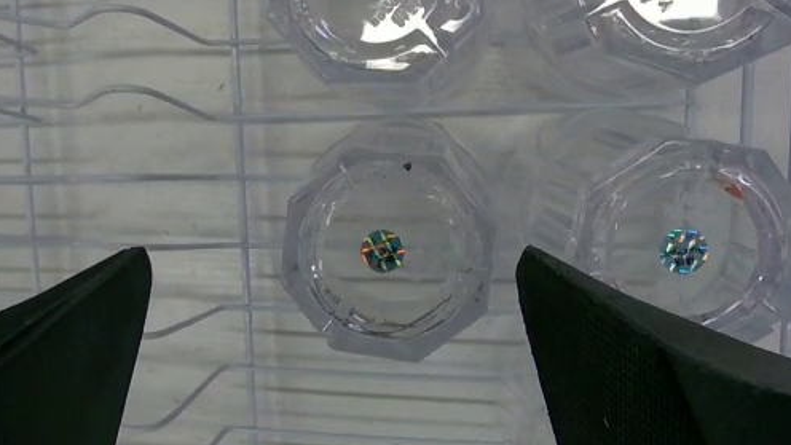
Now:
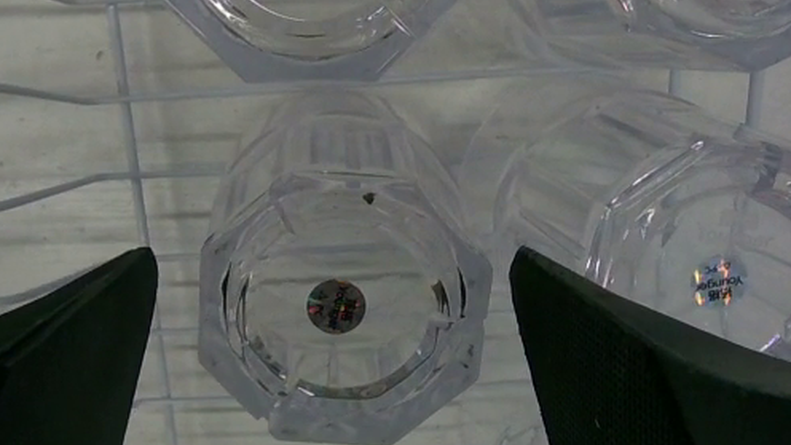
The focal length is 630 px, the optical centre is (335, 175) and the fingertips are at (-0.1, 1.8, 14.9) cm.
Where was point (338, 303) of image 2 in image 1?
[384, 249]
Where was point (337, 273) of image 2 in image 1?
[384, 225]
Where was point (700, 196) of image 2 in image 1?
[666, 179]
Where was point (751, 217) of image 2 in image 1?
[710, 199]
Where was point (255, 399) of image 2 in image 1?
[320, 317]
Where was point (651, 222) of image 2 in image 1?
[625, 197]
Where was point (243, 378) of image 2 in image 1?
[312, 301]
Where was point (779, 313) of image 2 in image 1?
[736, 281]
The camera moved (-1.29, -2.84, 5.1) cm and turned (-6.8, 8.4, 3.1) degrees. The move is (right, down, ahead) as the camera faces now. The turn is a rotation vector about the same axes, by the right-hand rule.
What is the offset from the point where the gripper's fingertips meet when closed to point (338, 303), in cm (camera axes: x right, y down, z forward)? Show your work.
Match in image 1: (384, 249)
Lens distortion: small
With the camera's turn undone = (384, 249) rotated by (6.8, -8.4, -3.1) degrees = (293, 174)
Disparity in y = 174 - 303 = -129 px
Pixels from centre = 174 - 175 = -1 px
Depth = (focal length × move down - pixels from centre × move ahead) / disparity = (630 × (-2.84) - (-1) × 5.1) / (-129) = (-1789.2 - (-5.1)) / (-129) = -1784.1 / (-129) = 13.8 cm
Right of the camera = (x - centre x) × depth / focal length = (338 - 335) × 13.8 / 630 = 0.1 cm
Down from the camera = (y - centre y) × depth / focal length = (303 - 175) × 13.8 / 630 = 2.8 cm
Offset = (right, down, depth) - fingertips = (0.1, 2.8, 13.8) - (-0.1, 1.8, 14.9) = (0.2, 1.0, -1.1) cm
Between the fingers? yes
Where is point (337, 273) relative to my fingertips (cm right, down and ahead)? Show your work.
Match in image 1: (384, 225)
Lens distortion: small
With the camera's turn undone = (384, 225) rotated by (6.8, -8.4, -3.1) degrees = (292, 150)
Disparity in y = 150 - 273 = -123 px
Pixels from centre = 150 - 175 = -25 px
Depth = (focal length × move down - pixels from centre × move ahead) / disparity = (630 × (-2.84) - (-25) × 5.1) / (-123) = (-1789.2 - (-127.5)) / (-123) = -1661.7 / (-123) = 13.5 cm
Right of the camera = (x - centre x) × depth / focal length = (337 - 335) × 13.5 / 630 = 0.0 cm
Down from the camera = (y - centre y) × depth / focal length = (273 - 175) × 13.5 / 630 = 2.1 cm
Offset = (right, down, depth) - fingertips = (0.0, 2.1, 13.5) - (-0.1, 1.8, 14.9) = (0.1, 0.3, -1.4) cm
Between the fingers? yes
